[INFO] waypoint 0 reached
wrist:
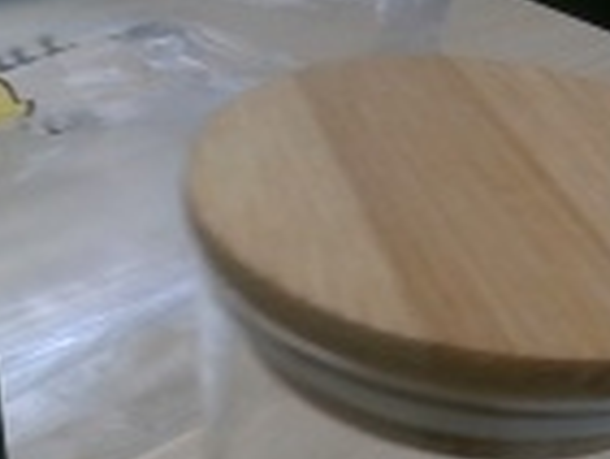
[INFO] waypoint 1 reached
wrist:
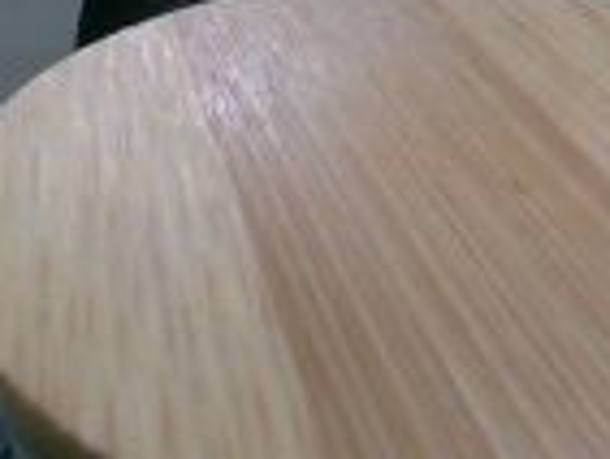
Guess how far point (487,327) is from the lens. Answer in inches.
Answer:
2.2 in
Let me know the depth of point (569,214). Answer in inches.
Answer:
2.6 in
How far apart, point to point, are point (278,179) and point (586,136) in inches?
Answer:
1.0 in
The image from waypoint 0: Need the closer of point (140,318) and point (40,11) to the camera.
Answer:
point (140,318)
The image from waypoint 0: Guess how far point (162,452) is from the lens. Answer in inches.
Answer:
11.2 in
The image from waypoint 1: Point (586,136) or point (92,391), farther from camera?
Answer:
point (586,136)
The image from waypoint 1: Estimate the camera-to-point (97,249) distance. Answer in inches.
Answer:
2.4 in
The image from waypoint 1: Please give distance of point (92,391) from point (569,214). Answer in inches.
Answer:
1.4 in
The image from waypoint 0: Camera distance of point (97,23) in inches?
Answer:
18.2 in
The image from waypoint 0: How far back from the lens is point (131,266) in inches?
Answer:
14.0 in
